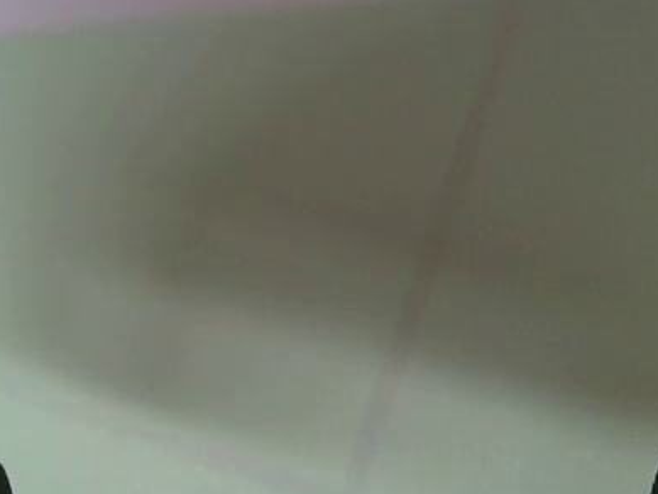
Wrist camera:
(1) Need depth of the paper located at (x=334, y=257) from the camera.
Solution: 0.114m
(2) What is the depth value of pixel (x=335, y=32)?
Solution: 0.109m
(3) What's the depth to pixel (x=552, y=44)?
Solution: 0.106m
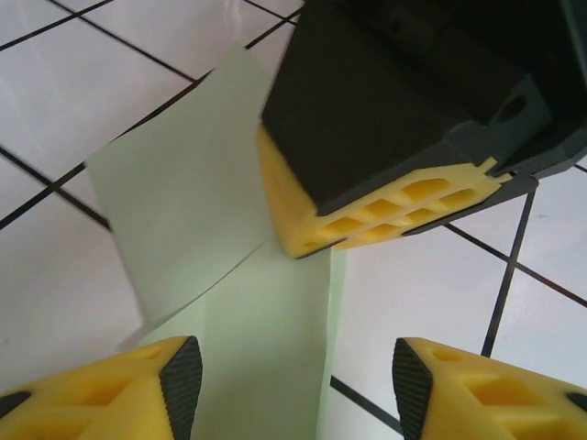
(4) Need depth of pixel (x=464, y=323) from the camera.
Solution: 0.160m
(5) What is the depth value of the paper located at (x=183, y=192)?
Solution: 0.174m
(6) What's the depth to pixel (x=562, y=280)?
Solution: 0.180m
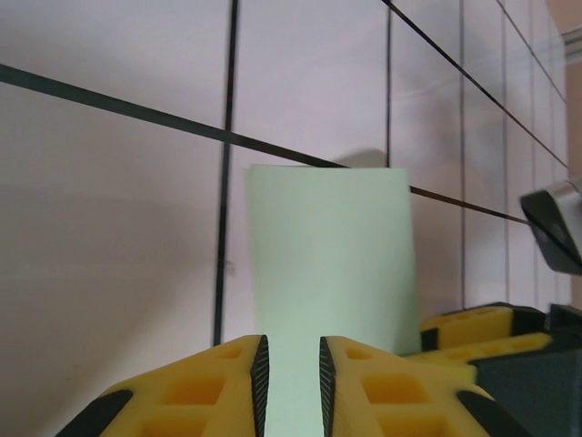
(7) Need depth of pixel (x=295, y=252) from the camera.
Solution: 0.141m
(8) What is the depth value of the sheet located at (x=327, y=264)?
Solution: 0.154m
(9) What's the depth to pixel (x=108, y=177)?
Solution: 0.095m
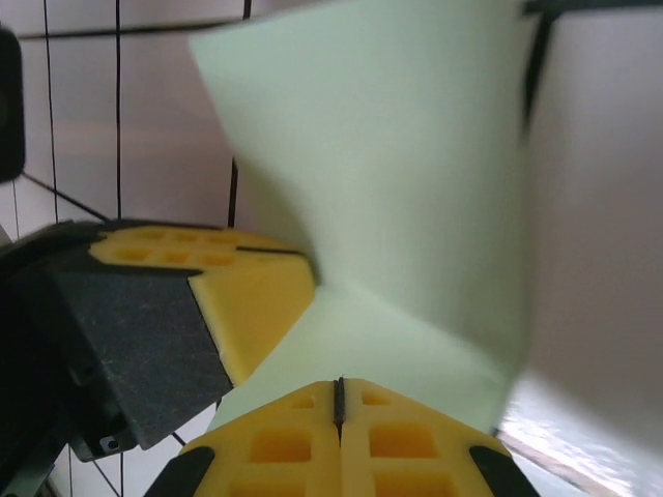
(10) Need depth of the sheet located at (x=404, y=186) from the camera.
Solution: 0.112m
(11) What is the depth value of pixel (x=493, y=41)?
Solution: 0.093m
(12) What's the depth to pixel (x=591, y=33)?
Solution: 0.081m
